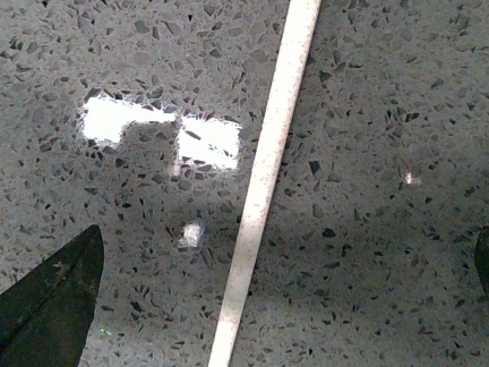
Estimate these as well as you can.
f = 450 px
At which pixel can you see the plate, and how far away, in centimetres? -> I'd need a view that shows the plate, and this one doesn't.
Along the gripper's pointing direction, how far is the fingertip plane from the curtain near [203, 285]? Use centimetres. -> I don't see a curtain.
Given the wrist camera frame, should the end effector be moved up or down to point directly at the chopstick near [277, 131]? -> Up.
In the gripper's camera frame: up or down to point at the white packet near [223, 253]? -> I don't see the white packet anywhere in the frame.
